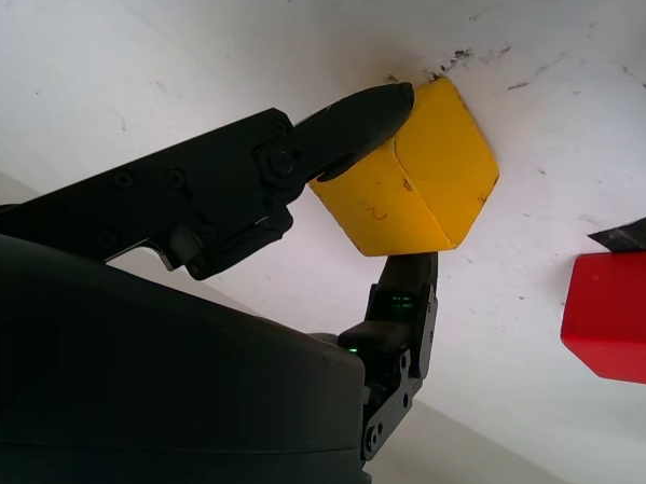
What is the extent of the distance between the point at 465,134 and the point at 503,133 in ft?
0.07

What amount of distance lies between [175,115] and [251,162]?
0.20 metres

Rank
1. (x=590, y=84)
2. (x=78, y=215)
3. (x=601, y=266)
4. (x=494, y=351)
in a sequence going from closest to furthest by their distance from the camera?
(x=78, y=215), (x=590, y=84), (x=601, y=266), (x=494, y=351)

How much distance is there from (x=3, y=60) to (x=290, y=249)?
0.821ft

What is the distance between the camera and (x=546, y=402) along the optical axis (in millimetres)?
461

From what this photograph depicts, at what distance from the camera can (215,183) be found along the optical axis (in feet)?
0.28

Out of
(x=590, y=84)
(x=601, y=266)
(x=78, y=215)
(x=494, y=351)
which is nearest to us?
(x=78, y=215)

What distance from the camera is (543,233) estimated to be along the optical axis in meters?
0.21

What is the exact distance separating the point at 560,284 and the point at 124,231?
0.785 ft

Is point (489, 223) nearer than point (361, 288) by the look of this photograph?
Yes

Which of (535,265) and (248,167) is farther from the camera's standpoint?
(535,265)

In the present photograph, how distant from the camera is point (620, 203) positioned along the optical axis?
0.17 meters

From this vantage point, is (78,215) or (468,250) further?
(468,250)

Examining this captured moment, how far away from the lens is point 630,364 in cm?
18.1

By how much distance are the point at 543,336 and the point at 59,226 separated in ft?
1.08

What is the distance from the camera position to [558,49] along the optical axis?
0.425 ft

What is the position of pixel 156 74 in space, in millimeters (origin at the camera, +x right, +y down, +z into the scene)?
(-92, -93, 237)

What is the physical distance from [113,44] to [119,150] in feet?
0.44

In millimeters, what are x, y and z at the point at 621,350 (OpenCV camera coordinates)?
(126, 46, 173)

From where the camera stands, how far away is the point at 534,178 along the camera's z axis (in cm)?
18.0

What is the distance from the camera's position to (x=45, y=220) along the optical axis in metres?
0.07

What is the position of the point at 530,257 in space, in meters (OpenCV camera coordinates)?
(0.114, 0.008, 0.230)

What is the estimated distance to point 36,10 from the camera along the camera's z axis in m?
0.24
